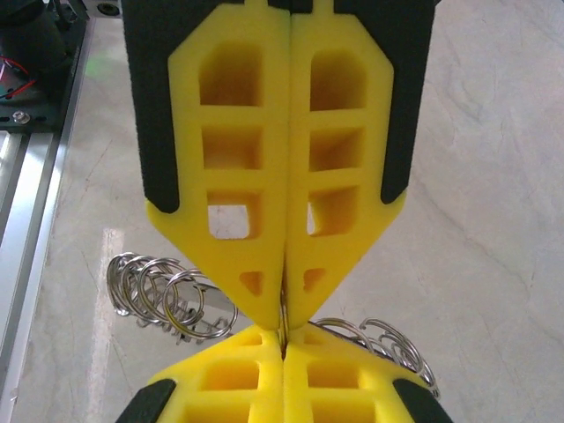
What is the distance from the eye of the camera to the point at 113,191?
1.091 ft

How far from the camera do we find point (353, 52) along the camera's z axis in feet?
0.201

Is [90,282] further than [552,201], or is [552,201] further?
[552,201]

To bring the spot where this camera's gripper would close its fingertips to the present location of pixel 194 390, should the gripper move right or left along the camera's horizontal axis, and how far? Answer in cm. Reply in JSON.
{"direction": "left", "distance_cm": 1.6}

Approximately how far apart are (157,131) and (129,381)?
0.869 feet

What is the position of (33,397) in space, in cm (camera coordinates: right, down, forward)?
(-18.0, 13.6, 25.3)

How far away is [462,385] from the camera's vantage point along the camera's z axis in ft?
0.920

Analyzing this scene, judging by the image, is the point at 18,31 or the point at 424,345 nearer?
the point at 424,345

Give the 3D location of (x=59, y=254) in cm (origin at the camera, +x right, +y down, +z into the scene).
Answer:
(-19.2, 3.6, 30.1)

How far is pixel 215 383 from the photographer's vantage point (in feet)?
0.235

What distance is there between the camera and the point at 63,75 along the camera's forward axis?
0.380 m

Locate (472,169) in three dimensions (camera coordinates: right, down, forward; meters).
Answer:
(0.216, -0.048, 0.382)

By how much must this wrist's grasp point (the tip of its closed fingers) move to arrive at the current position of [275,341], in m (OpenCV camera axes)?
(-0.002, -0.006, -0.014)

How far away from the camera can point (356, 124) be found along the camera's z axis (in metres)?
0.066

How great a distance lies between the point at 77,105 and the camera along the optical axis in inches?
14.80

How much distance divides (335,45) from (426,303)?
299 millimetres

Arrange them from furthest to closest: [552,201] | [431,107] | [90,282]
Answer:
1. [431,107]
2. [552,201]
3. [90,282]

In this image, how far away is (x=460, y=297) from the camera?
314 millimetres

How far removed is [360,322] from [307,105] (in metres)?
0.268

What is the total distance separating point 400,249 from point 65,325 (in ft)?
0.978

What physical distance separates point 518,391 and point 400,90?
0.326 m

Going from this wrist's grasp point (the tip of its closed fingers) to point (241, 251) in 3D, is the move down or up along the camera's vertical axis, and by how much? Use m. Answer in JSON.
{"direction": "up", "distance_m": 0.027}

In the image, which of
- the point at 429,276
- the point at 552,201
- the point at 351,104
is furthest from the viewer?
the point at 552,201

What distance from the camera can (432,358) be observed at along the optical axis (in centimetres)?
28.8

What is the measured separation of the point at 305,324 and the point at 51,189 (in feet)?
1.095

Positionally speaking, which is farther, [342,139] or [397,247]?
[397,247]

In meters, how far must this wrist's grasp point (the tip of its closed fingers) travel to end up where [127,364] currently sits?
0.227
